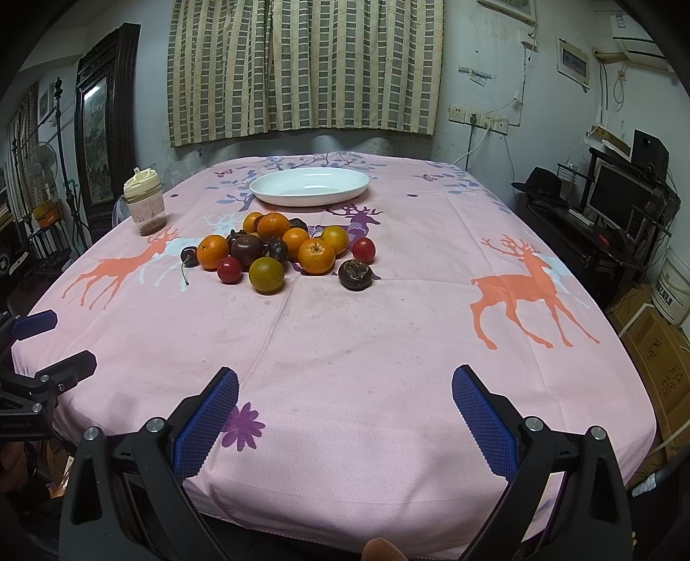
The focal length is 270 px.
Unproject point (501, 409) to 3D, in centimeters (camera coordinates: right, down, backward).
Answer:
(5.2, 3.9, -7.2)

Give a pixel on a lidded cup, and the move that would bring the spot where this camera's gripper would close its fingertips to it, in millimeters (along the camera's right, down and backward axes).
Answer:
[145, 203], offset (-377, -205, -239)

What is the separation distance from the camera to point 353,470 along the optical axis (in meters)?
0.127

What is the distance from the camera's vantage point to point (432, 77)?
32.44 inches

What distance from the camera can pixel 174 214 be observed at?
47.0cm

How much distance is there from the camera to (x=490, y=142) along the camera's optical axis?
3.470 feet

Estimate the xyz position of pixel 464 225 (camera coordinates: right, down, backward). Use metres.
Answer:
(0.201, -0.118, -0.412)

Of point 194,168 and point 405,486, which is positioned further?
point 194,168

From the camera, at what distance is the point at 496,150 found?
1077mm

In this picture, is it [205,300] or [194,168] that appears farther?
[194,168]

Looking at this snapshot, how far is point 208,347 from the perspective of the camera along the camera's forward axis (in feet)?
0.681

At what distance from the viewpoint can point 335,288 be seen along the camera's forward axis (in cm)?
28.1

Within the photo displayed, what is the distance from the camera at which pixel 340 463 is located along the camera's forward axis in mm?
130

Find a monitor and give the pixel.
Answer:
[617,199]

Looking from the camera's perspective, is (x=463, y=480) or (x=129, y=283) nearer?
(x=463, y=480)

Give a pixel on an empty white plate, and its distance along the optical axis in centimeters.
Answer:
(309, 187), 56.2 centimeters

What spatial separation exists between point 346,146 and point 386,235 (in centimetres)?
102.3

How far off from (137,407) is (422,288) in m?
0.296

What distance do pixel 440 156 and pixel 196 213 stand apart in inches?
46.12

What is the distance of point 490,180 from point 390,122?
0.632 meters
